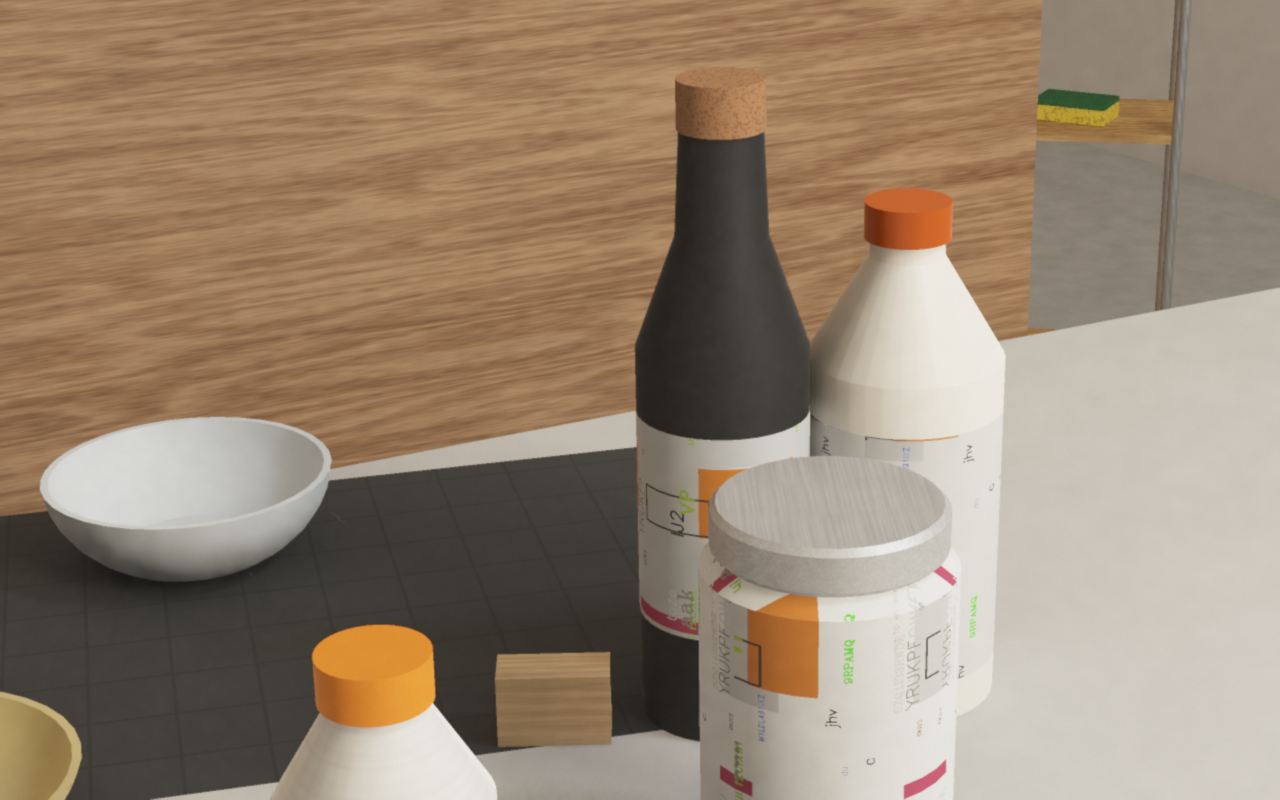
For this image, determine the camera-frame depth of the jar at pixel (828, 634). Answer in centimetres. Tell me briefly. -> About 63.9 cm from the camera.
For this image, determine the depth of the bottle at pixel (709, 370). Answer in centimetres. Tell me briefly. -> About 75.5 cm from the camera.
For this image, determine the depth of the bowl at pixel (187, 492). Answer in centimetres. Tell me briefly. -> About 99.3 cm from the camera.
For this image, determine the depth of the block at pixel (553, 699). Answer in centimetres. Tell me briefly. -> About 79.9 cm from the camera.
